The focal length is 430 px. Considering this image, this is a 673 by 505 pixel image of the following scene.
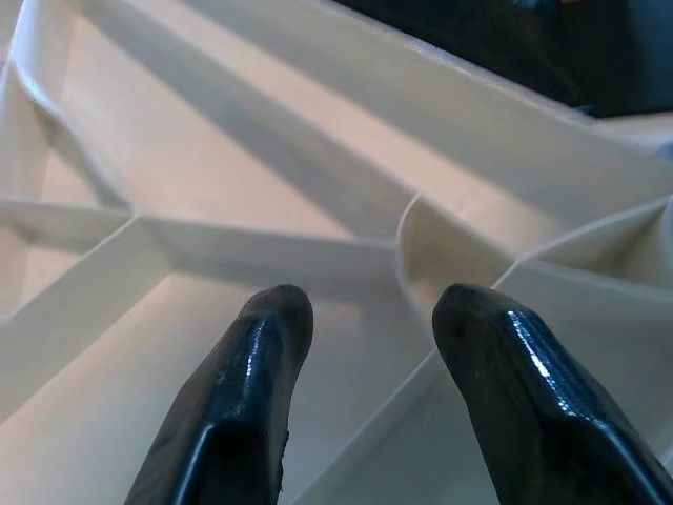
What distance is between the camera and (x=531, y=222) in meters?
0.13

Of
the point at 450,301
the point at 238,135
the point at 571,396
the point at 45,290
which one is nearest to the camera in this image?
the point at 571,396

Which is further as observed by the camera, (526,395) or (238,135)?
(238,135)

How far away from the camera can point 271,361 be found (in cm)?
6.9

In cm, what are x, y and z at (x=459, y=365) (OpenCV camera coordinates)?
(2.5, 2.4, 9.0)

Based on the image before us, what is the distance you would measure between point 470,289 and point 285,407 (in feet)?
0.14

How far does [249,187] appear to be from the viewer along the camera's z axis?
0.17 metres

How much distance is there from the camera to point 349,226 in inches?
6.13

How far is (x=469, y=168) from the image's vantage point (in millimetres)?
153

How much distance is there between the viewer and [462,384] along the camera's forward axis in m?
0.09

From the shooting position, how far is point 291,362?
0.266 feet

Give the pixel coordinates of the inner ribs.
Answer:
[263,253]

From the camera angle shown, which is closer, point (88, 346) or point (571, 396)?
point (571, 396)

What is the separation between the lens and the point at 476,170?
5.95 inches

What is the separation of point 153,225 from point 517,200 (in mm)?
123

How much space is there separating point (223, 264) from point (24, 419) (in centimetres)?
7.6

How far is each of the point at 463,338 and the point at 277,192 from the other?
107 mm

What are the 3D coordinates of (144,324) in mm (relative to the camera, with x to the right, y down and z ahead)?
(-67, 24, 142)
